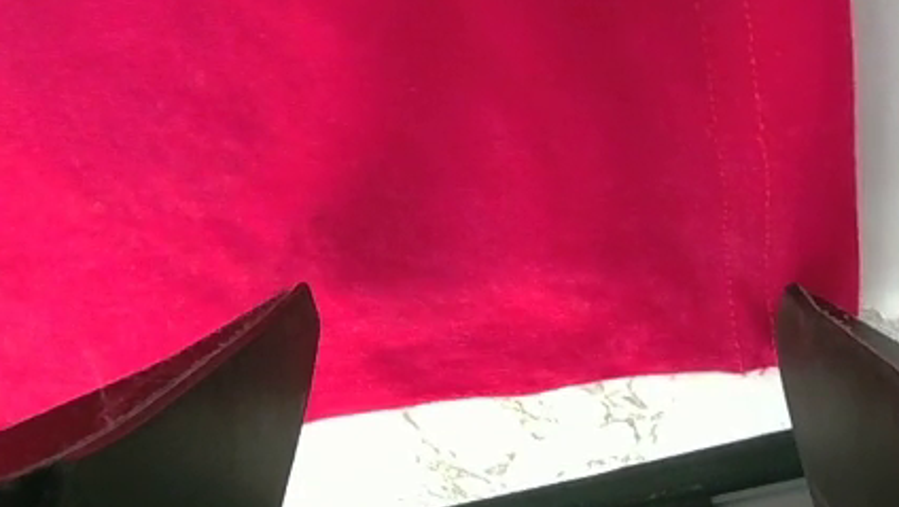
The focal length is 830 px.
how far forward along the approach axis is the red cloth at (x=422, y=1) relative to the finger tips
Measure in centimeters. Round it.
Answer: About 3 centimeters
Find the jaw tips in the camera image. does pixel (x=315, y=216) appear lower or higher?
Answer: Higher
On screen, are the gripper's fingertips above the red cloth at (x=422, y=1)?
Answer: No
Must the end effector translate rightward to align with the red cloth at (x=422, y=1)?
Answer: No
